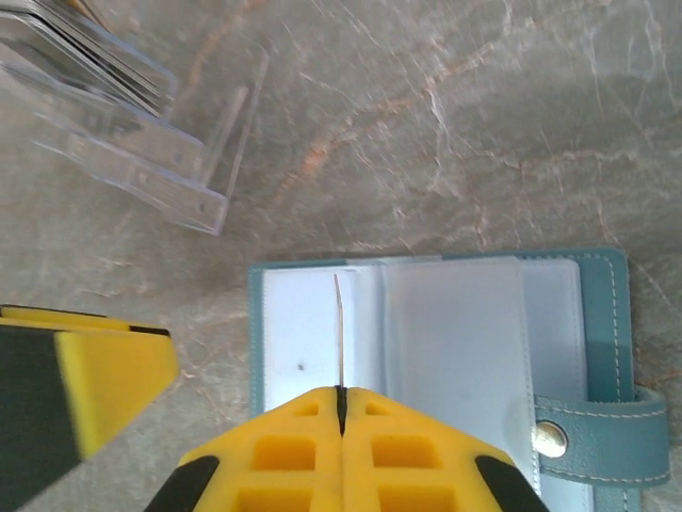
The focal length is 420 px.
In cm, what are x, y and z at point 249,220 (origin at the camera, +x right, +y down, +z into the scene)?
(-5.0, -1.7, 21.9)

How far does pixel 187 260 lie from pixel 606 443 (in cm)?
22.0

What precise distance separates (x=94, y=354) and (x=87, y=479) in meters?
0.271

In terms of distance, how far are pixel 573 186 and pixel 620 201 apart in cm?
1.4

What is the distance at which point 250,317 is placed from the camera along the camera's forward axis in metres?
0.214

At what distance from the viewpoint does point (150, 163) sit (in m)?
0.272

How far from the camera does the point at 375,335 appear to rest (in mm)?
165

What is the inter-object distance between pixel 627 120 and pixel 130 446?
326 mm

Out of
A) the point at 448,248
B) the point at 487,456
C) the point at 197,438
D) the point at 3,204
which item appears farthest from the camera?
the point at 3,204

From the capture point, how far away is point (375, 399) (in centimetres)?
8.3

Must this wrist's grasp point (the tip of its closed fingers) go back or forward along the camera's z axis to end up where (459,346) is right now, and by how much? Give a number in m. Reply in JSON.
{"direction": "forward", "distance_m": 0.053}

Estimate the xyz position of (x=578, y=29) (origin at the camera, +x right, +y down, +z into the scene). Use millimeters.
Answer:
(77, -73, 136)

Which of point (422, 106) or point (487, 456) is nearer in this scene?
point (487, 456)

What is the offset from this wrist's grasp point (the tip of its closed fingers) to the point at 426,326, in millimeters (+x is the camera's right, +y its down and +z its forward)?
(30, -8, 60)

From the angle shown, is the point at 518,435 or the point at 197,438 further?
the point at 197,438

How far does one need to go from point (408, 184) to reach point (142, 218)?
0.637ft

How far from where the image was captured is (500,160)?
149mm

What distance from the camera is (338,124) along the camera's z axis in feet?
0.620

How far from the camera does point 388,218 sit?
174mm

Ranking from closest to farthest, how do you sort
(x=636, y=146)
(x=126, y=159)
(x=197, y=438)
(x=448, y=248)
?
1. (x=636, y=146)
2. (x=448, y=248)
3. (x=197, y=438)
4. (x=126, y=159)

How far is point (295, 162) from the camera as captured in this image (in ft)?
0.665

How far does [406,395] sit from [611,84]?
4.95 inches

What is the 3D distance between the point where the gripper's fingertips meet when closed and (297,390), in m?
0.098

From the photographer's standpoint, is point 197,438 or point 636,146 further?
point 197,438

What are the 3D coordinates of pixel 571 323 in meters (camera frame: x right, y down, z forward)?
(0.071, 0.022, 0.130)

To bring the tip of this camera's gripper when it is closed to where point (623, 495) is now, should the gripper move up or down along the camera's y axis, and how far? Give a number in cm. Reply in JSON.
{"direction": "down", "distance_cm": 3.9}

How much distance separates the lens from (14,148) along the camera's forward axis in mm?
407
